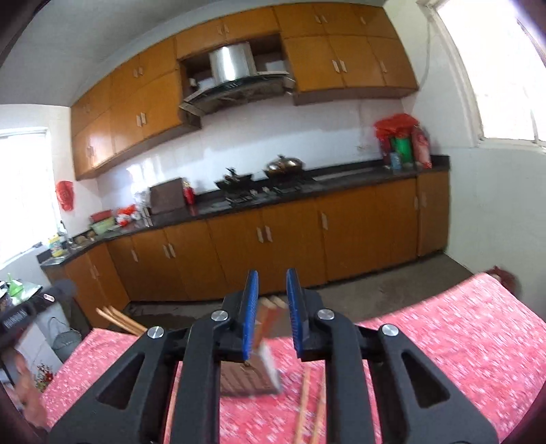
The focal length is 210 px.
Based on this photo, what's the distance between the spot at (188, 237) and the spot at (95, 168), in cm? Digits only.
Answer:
146.3
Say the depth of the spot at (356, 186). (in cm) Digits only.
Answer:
133.8
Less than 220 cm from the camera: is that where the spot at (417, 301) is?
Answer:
Yes
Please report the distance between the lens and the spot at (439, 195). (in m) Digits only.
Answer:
1.301
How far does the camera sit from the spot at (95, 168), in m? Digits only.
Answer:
1.628
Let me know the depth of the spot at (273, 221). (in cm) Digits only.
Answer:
143.0
